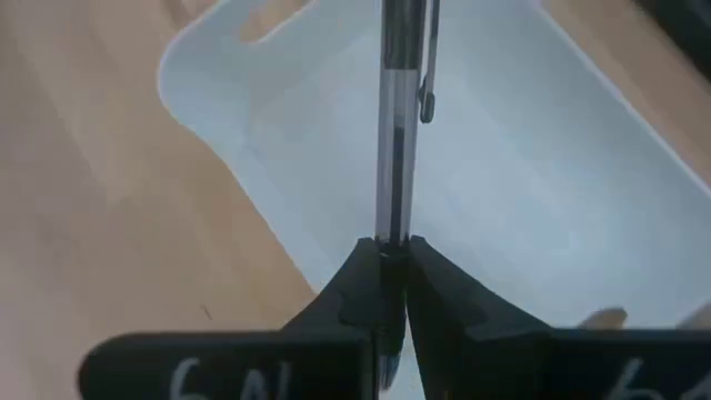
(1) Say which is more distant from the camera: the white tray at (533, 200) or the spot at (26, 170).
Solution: the spot at (26, 170)
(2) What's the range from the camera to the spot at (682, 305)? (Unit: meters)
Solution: about 0.197 m
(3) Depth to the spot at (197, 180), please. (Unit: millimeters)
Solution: about 234 mm
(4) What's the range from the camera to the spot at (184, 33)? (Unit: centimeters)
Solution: about 15.1 cm
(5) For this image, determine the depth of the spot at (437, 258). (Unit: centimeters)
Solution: about 8.8 cm
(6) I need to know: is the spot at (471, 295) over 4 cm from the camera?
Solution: yep
